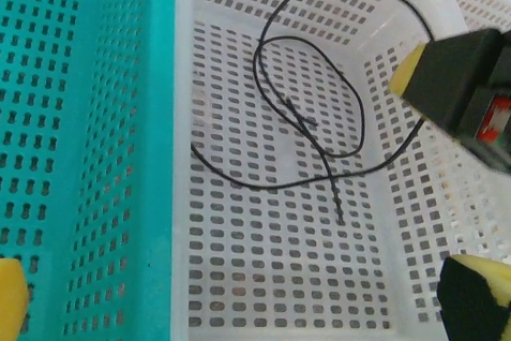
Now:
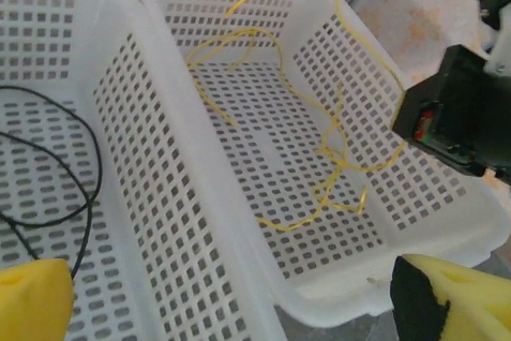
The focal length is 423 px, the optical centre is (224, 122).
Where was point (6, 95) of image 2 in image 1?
[301, 45]
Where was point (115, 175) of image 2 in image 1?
[376, 138]
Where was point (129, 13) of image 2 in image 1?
[437, 8]
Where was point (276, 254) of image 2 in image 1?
hidden
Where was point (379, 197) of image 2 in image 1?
out of view
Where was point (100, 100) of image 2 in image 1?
[372, 72]
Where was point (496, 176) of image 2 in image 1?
out of view
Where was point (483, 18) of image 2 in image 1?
out of view
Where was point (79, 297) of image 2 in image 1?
[346, 225]
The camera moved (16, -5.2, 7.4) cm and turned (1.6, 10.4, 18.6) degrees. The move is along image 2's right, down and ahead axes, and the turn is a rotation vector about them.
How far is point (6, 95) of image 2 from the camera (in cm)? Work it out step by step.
Match in image 1: (301, 45)
Lens distortion: small
With the camera's turn undone = (301, 45) rotated by (-1.6, -10.4, -18.6) degrees = (198, 50)
Disparity in x = 198 - 6 = 192 px
Pixels from centre = 198 - 224 = -26 px
Depth = (focal length * move right - pixels from centre * move ahead) / disparity = (423 * 16 - (-26) * 7.4) / 192 = (6768 - (-192.4)) / 192 = 6960.4 / 192 = 36.3 cm
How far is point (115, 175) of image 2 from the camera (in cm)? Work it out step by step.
Match in image 1: (376, 138)
Lens distortion: small
With the camera's turn undone = (376, 138) rotated by (-1.6, -10.4, -18.6) degrees = (294, 114)
Disparity in x = 294 - 115 = 179 px
Pixels from centre = 294 - 224 = 70 px
Depth = (focal length * move right - pixels from centre * move ahead) / disparity = (423 * 16 - 70 * 7.4) / 179 = (6768 - 518) / 179 = 6250 / 179 = 34.9 cm
